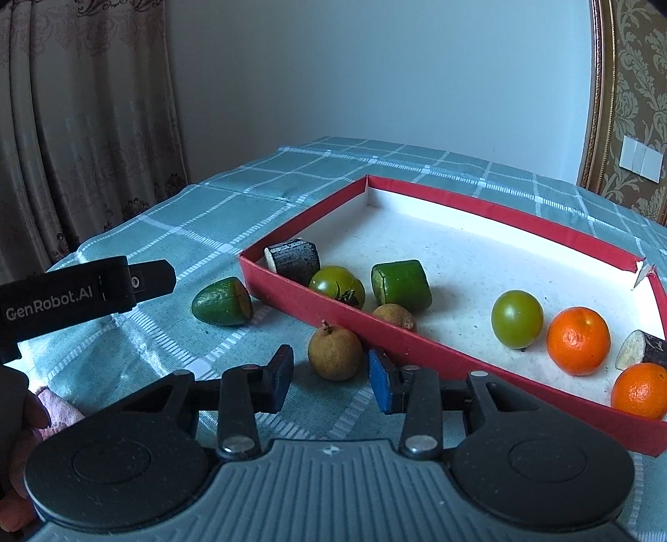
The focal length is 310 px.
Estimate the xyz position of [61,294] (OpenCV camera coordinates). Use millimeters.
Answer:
(-83, 5, 70)

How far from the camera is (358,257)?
0.252 metres

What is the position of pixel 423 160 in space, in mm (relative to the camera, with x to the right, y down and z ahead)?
(166, -209, 510)

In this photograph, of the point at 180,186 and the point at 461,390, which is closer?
the point at 461,390

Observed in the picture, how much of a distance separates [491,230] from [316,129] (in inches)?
27.15

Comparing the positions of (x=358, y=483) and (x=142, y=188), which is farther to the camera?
(x=142, y=188)

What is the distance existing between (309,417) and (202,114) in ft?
3.337

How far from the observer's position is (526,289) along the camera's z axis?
21.1cm

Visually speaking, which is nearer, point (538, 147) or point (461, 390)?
point (461, 390)

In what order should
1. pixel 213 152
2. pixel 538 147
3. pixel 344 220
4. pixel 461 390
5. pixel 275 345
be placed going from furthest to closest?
pixel 213 152 > pixel 538 147 > pixel 344 220 > pixel 275 345 > pixel 461 390

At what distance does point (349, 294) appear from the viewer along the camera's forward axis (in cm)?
17.3

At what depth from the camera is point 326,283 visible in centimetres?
17.9

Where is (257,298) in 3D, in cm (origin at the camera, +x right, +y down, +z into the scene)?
(-5.1, 1.4, 21.6)

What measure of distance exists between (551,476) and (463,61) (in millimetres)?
841

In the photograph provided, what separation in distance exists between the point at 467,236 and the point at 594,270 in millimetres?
137

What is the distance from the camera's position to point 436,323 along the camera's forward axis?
0.190 m

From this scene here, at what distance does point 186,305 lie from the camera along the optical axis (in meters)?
0.215

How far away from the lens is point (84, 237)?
60.0 centimetres

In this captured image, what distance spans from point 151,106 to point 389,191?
93.3 cm

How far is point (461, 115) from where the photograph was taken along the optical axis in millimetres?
668

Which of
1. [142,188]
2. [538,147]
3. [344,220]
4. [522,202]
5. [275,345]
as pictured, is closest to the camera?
[275,345]

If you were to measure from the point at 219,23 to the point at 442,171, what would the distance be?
823 mm

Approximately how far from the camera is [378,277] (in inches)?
7.36
